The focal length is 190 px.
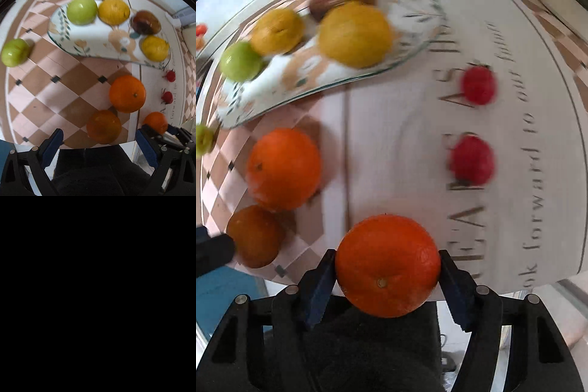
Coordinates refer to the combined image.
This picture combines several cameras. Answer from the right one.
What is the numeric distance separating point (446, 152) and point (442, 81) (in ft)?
0.202

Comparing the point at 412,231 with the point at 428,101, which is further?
the point at 428,101

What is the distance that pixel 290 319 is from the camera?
0.052m

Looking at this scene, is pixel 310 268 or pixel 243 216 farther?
pixel 310 268

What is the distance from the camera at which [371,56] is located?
101 millimetres

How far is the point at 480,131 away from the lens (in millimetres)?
122

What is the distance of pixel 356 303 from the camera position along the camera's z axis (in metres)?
0.089

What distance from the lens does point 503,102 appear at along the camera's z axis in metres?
0.117

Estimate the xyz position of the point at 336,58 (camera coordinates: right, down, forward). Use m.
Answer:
(-0.037, -0.095, 0.099)

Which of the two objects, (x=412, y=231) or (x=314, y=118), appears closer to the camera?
(x=412, y=231)

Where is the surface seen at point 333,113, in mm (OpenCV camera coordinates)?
(-50, -71, 141)

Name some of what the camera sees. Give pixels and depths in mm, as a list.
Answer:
- orange (387, 265): 85 mm

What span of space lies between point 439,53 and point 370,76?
0.074m

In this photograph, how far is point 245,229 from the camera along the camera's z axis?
107mm

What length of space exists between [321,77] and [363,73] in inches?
1.93

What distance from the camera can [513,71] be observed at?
4.46 inches

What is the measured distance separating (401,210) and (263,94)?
0.194 meters

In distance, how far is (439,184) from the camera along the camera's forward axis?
129mm
